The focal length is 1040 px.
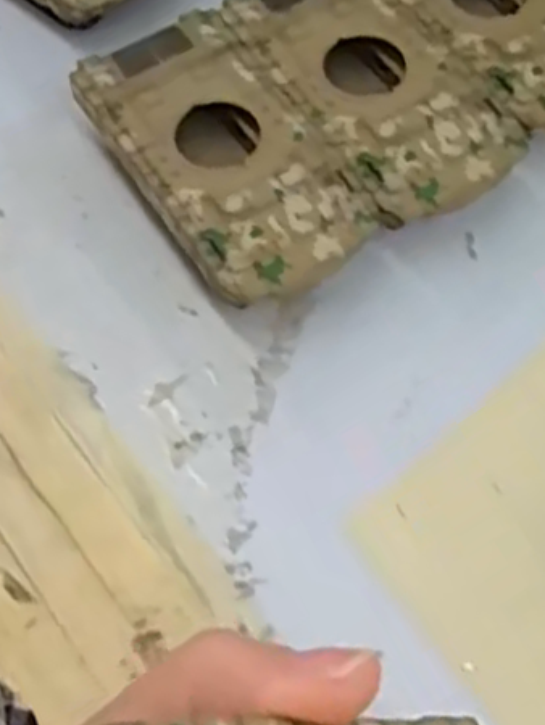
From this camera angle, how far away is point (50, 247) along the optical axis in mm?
306

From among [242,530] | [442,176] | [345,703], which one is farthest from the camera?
[442,176]

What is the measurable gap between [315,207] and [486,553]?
100 mm

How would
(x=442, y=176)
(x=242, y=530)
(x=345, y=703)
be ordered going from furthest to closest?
(x=442, y=176) → (x=242, y=530) → (x=345, y=703)

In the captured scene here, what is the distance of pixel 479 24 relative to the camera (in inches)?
12.39

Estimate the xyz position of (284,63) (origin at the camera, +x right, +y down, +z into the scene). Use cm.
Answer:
(0.4, -8.9, 30.5)

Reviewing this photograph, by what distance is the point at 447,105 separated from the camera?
297 mm

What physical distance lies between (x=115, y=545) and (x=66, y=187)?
0.114 metres

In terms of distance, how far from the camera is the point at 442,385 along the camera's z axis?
0.283m

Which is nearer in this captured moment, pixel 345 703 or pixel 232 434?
pixel 345 703

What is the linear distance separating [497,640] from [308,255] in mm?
105

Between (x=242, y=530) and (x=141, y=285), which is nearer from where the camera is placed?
(x=242, y=530)

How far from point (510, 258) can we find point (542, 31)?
0.072 meters

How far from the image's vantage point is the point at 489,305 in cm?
29.5

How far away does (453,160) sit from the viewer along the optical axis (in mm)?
292

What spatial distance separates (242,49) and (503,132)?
0.081 meters

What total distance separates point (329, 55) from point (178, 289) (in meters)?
0.084

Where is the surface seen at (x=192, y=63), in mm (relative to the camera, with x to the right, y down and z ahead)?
(-24, -89, 305)

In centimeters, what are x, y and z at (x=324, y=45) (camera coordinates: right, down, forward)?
(1.6, -9.6, 31.0)

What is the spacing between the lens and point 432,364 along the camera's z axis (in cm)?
28.5

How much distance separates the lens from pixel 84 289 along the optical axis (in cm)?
29.8

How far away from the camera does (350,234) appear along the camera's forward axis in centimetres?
28.3

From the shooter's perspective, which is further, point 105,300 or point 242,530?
point 105,300
